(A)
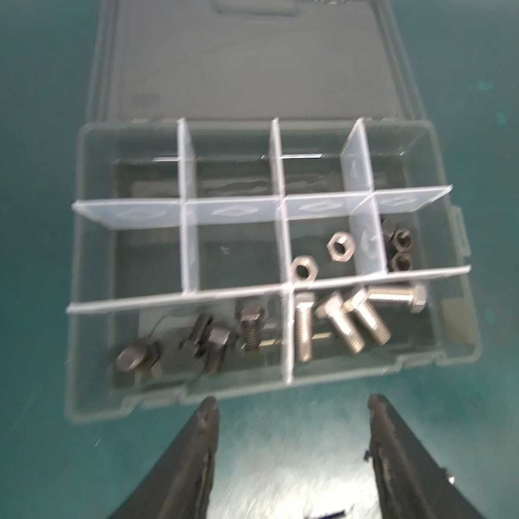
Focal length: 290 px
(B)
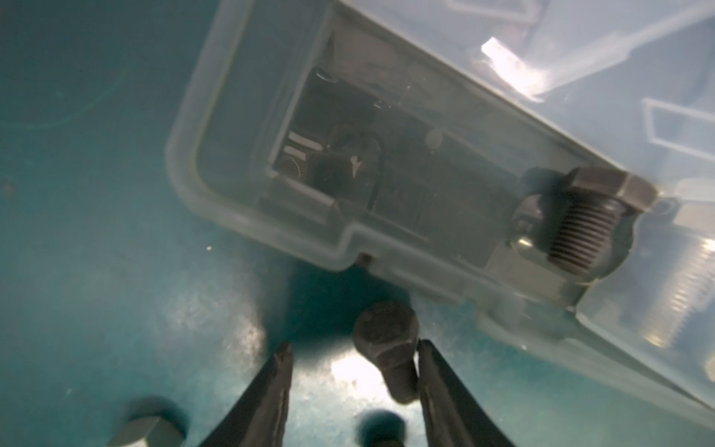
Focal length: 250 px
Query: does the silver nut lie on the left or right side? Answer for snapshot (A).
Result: right
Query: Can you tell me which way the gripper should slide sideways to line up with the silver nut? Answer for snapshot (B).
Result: left
